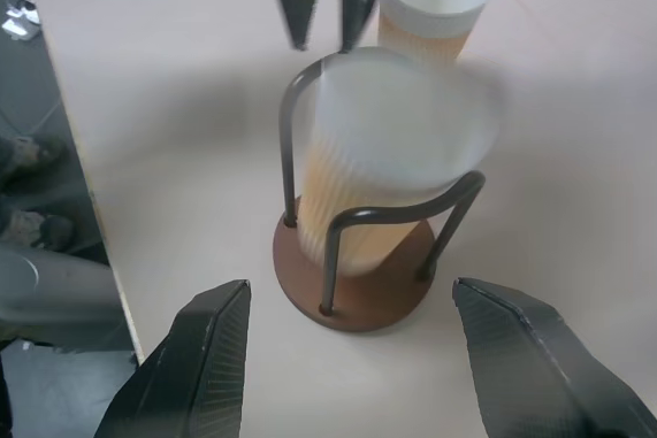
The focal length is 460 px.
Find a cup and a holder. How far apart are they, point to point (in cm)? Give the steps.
Cup: pixel (428, 13), depth ≈ 27.8 cm
Holder: pixel (373, 300), depth ≈ 28.1 cm
Difference across the image ≈ 18.1 cm
Depth difference = 28.1 - 27.8 = 0.3 cm
Straight-line distance = sqrt(difference across the image^2 + depth difference^2) = sqrt(18.1^2 + 0.3^2) = 18.1 cm
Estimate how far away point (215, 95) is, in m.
0.356
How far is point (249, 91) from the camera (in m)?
0.357
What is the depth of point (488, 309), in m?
0.086
